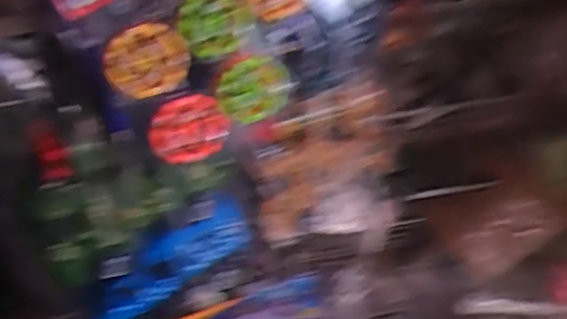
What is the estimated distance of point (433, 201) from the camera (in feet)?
2.27

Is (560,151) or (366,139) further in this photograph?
(560,151)

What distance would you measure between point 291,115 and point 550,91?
1.125 feet

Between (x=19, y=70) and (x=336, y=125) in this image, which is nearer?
(x=19, y=70)

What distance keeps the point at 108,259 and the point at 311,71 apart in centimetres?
21.0

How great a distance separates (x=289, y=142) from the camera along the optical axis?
1.566 ft

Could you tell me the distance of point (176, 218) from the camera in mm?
410

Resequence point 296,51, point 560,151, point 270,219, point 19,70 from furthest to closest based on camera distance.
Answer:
point 560,151, point 270,219, point 296,51, point 19,70

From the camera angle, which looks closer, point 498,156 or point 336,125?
point 336,125

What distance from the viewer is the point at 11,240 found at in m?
0.40

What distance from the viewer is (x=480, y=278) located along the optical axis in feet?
2.01

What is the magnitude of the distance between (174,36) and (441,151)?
0.45 m

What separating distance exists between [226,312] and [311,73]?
26.0 cm

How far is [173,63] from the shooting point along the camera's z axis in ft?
1.06

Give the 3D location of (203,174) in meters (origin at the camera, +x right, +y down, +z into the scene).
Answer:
(-0.063, 0.012, 0.412)

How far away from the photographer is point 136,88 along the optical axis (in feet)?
1.05

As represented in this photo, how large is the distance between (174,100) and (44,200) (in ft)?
0.36

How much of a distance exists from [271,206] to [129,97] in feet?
0.61

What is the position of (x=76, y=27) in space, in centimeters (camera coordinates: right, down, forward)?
(-11.5, -7.4, 29.1)

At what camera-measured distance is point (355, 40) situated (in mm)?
433

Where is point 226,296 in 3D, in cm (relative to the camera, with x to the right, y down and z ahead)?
(-5.7, 13.6, 51.7)

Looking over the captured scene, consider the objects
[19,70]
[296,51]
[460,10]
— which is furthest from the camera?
[460,10]

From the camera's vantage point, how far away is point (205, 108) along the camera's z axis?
1.102 feet
